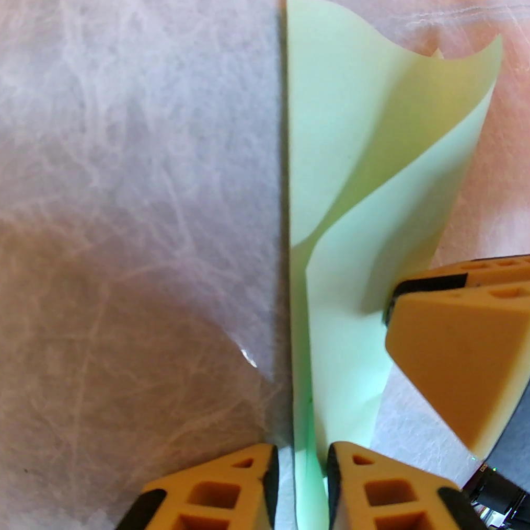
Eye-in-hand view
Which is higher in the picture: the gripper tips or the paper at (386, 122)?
The paper at (386, 122) is higher in the picture.
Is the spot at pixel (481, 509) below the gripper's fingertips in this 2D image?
Yes.
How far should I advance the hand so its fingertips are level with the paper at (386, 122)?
3.6 centimeters in the pointing direction.
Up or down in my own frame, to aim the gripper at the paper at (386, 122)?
The gripper should go up.
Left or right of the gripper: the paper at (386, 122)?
Easy: right.
